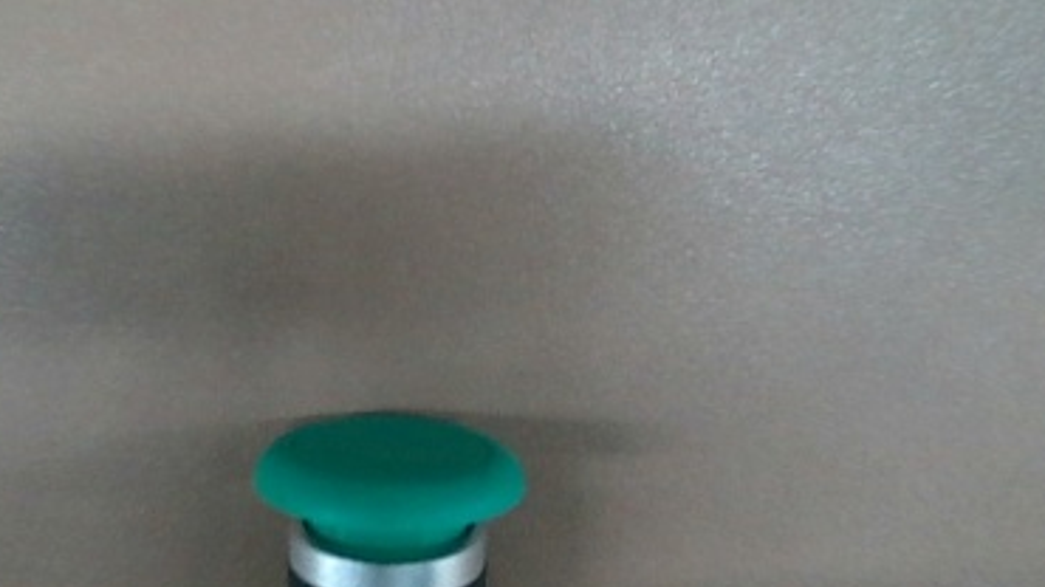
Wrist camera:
the green cap span across (centimeters) = 4
the green cap z distance from camera (centimeters) = 15
